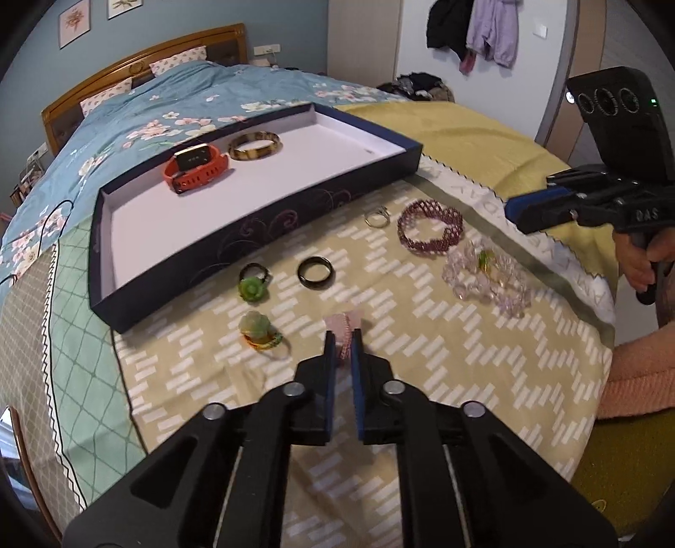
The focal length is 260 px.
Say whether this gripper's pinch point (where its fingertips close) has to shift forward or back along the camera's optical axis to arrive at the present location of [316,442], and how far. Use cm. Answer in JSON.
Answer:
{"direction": "back", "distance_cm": 6.2}

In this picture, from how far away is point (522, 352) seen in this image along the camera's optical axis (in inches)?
5.02

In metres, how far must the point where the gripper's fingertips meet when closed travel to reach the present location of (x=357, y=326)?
0.013

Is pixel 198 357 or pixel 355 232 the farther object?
pixel 355 232

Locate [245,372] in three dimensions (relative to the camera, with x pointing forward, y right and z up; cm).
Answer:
(11.9, -4.8, -5.1)

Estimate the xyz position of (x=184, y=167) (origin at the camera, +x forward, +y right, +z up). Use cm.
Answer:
(23.6, -17.5, 11.6)

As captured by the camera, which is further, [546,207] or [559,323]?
[559,323]

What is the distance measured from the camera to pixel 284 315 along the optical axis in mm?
142

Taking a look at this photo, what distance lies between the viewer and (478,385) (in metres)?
0.117

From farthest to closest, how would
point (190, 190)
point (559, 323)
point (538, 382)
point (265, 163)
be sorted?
1. point (265, 163)
2. point (190, 190)
3. point (559, 323)
4. point (538, 382)

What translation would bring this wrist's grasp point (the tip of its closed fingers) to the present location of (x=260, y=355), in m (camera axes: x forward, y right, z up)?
(-0.005, -0.042, -0.009)

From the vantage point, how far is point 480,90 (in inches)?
46.10

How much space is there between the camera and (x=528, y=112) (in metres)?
1.005

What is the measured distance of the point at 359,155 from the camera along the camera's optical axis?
0.262m

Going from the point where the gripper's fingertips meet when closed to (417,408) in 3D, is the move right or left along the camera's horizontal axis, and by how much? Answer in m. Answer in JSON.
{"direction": "right", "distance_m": 0.023}

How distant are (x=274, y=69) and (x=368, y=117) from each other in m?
1.285

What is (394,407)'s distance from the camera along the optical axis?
0.241 feet

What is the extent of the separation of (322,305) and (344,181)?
9.4 cm

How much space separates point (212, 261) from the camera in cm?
14.9

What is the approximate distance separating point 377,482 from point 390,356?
66 millimetres

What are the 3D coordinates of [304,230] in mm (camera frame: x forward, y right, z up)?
(185, -26, 29)

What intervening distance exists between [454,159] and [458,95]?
1615 mm

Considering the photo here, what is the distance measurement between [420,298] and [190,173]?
226mm

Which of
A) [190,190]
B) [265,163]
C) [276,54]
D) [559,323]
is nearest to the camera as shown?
[559,323]

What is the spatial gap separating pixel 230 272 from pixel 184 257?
0.114 feet

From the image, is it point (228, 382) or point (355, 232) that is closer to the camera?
point (228, 382)

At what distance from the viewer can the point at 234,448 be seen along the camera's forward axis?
0.061 meters
